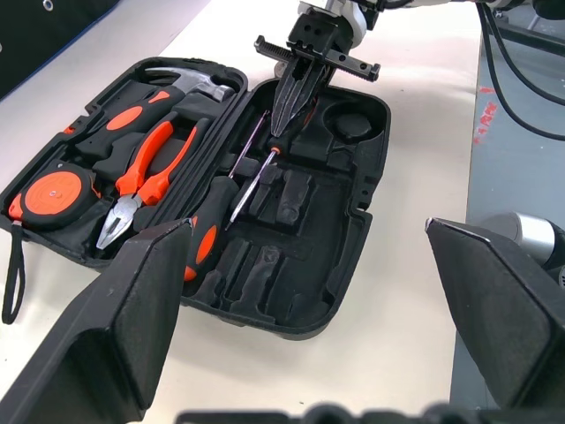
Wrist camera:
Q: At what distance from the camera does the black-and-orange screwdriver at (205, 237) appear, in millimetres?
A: 253 millimetres
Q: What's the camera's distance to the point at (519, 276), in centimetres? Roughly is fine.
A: 7 centimetres
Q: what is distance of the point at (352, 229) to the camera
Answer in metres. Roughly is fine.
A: 0.25 metres
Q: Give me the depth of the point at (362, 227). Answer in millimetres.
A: 254 millimetres
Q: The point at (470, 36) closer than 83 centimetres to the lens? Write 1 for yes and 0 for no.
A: 1
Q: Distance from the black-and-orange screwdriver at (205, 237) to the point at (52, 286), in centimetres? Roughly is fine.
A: 13 centimetres
